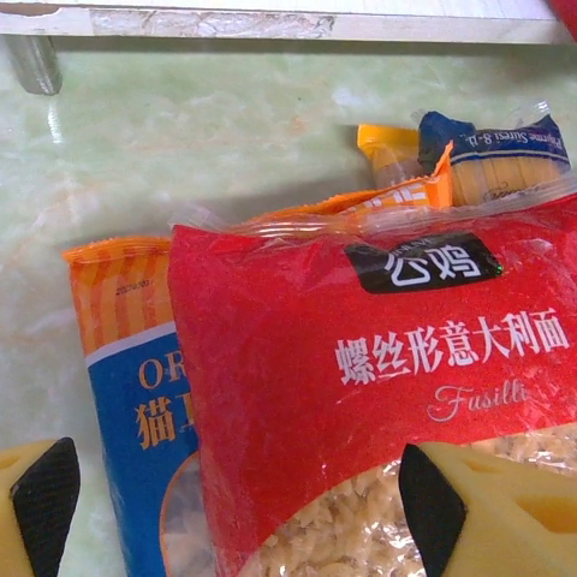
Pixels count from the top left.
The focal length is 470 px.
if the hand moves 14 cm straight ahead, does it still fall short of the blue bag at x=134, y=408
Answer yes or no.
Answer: no
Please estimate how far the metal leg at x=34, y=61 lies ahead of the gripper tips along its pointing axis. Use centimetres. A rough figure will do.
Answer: Roughly 20 cm.
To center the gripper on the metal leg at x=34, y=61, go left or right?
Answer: For the metal leg at x=34, y=61, it's left.
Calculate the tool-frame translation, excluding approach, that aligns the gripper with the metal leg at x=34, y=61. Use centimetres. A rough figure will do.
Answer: It's 11 cm left and 6 cm up.
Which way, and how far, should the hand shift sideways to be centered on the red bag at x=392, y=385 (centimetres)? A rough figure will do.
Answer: Should be 4 cm right.
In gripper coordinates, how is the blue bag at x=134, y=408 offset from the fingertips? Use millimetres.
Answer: It's 40 mm left, 51 mm down and 60 mm forward in the gripper's frame.
